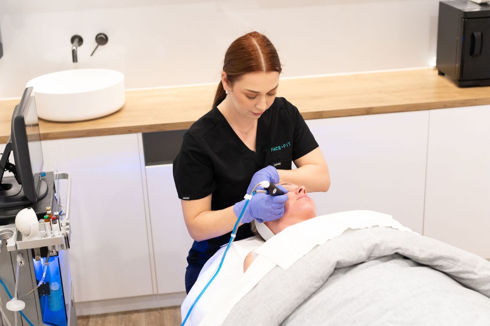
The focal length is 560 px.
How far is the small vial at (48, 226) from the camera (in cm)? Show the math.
Opposite edges: (46, 214), (49, 236)
Real size ~ 5.6 cm
Apparent size = sqrt((49 - 46)**2 + (236 - 214)**2) = 22 px
Distance = focal length * real size / apparent size = 560 * 5.6 / 22 = 142.5 cm
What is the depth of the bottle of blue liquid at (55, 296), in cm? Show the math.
Opposite edges: (54, 281), (56, 311)
Real size ~ 8.4 cm
Apparent size = sqrt((56 - 54)**2 + (311 - 281)**2) = 30 px
Distance = focal length * real size / apparent size = 560 * 8.4 / 30 = 156.8 cm
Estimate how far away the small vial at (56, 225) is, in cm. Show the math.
Opposite edges: (53, 215), (57, 235)
Real size ~ 5.5 cm
Apparent size = sqrt((57 - 53)**2 + (235 - 215)**2) = 20 px
Distance = focal length * real size / apparent size = 560 * 5.5 / 20 = 154.0 cm
